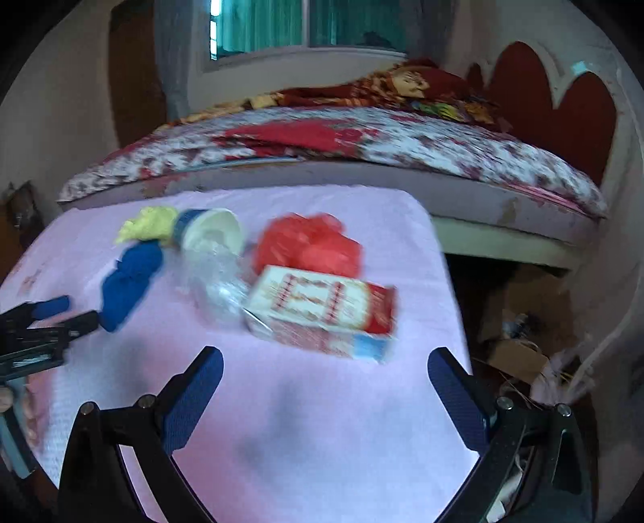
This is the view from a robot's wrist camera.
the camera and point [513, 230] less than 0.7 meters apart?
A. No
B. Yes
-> B. Yes
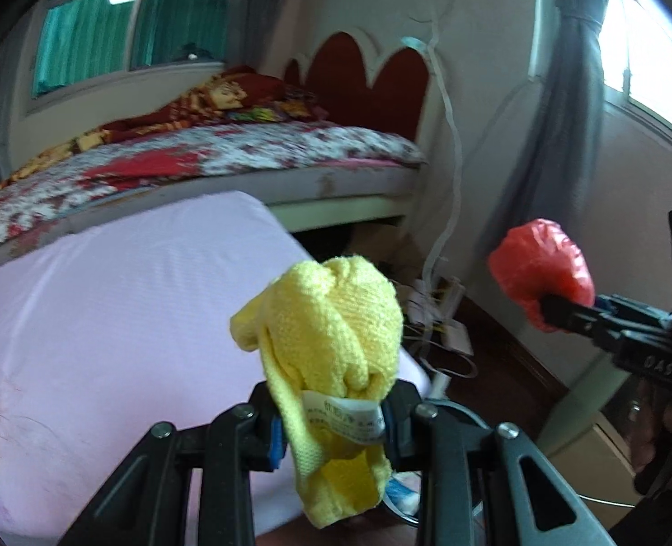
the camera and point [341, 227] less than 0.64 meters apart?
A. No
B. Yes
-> A. No
